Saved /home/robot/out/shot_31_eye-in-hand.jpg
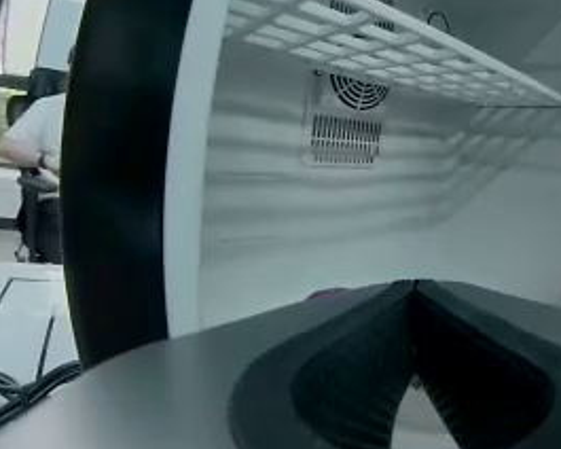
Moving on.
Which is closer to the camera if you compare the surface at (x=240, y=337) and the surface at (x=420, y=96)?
Closer: the surface at (x=240, y=337)

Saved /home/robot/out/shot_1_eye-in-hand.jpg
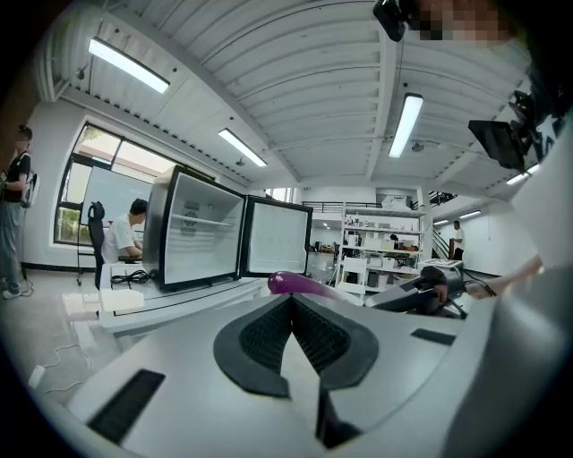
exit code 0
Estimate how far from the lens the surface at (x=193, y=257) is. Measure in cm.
About 68.2 centimeters.

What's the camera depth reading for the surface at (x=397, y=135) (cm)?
Roughly 133.0 centimeters.

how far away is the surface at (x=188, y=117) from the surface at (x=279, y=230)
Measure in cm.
They're about 277.6 centimeters apart.

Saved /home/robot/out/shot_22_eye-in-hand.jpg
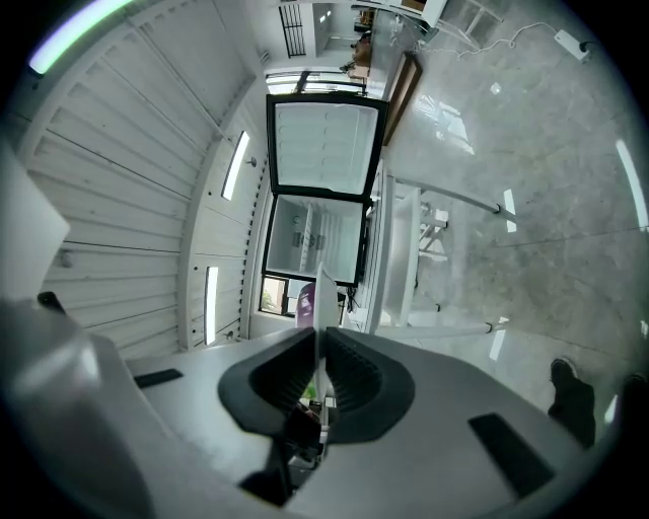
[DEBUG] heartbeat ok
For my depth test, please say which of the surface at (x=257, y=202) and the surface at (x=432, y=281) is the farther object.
The surface at (x=257, y=202).

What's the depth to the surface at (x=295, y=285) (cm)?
Its depth is about 318.0 centimeters.

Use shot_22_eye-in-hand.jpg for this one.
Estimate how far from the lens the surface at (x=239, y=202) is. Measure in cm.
The depth is 288.3 centimeters.

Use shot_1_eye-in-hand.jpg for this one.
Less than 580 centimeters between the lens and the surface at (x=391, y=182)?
yes

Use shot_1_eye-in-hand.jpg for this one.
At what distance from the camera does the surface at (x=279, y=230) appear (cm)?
About 80.2 centimeters from the camera.

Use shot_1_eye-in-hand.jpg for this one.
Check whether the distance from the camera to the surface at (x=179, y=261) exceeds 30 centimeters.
yes

